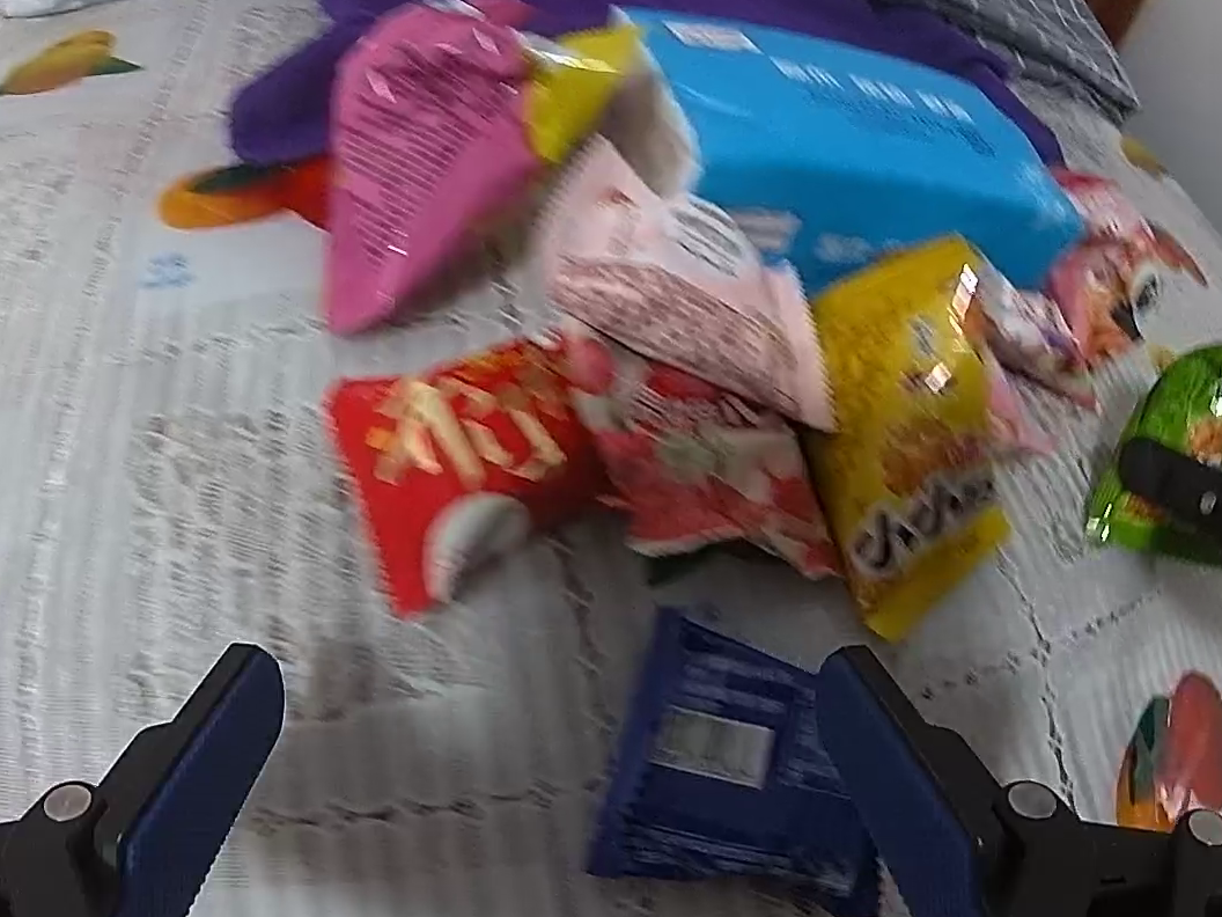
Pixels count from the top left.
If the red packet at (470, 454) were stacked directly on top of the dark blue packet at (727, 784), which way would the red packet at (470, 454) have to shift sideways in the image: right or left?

right

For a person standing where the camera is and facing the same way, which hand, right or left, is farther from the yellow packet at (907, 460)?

left

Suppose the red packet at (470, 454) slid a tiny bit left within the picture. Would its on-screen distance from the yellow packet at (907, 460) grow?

yes

